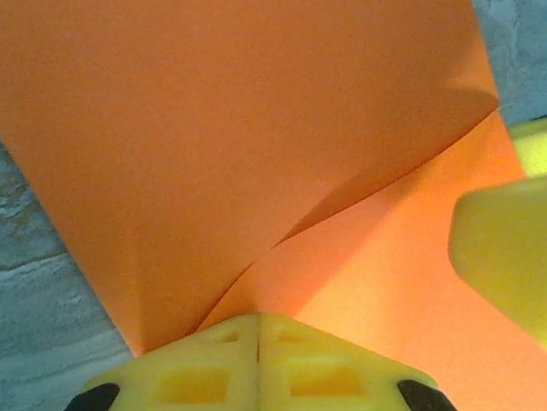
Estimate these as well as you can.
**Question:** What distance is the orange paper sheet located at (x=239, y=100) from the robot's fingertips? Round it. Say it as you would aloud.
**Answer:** Five centimetres.

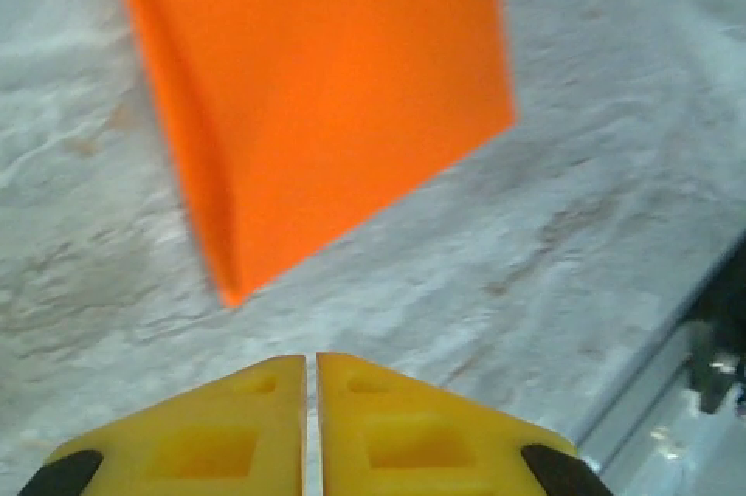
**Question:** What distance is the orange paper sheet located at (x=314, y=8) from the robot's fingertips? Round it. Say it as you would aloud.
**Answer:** Seven centimetres.

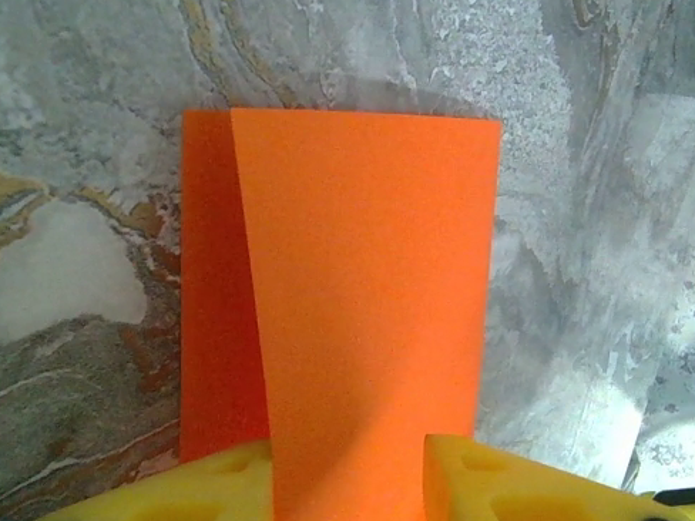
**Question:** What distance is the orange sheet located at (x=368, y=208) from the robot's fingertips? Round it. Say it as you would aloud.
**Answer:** Four centimetres.

